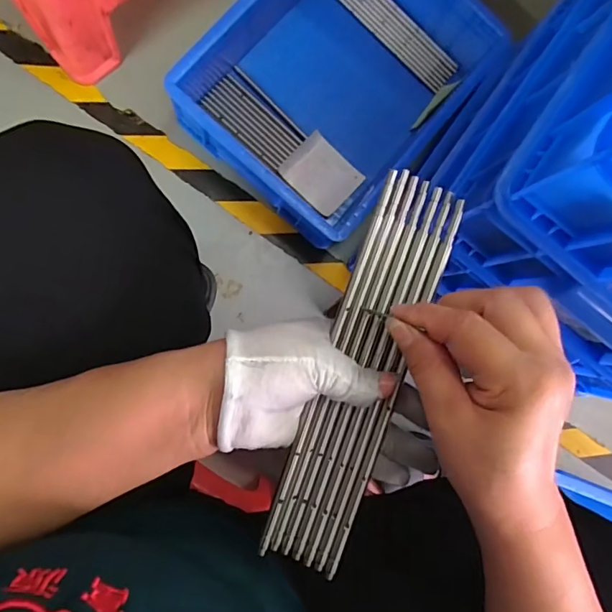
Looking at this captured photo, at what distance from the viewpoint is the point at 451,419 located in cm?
23.2

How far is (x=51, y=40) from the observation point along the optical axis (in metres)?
0.592

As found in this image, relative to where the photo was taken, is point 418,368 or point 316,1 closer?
point 418,368

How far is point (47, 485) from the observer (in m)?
0.239

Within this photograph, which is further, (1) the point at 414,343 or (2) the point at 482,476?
(1) the point at 414,343

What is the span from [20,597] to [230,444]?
11.6 centimetres

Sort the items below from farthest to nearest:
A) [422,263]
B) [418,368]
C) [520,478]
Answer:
1. [422,263]
2. [418,368]
3. [520,478]

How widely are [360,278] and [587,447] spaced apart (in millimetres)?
699

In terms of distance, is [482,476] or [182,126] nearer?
[482,476]

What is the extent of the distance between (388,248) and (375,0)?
62.2 cm

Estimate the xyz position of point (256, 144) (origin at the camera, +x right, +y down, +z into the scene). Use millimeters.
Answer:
(-73, -241, 686)

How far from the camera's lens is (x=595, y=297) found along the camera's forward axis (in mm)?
326

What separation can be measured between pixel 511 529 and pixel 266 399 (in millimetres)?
138

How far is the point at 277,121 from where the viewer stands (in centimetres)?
68.8

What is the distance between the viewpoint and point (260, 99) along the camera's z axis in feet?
2.248

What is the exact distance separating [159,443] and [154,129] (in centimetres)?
55.8

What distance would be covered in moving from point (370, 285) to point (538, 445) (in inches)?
4.97

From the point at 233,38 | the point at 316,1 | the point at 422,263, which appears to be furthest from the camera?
the point at 316,1

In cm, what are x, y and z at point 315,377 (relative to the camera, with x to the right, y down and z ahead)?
(0.5, 4.0, 25.6)

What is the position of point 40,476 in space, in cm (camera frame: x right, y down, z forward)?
(-13.6, 8.7, 23.6)

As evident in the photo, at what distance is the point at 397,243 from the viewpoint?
11.33 inches

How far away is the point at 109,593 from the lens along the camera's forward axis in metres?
0.186

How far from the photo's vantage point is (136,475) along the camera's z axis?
262 millimetres
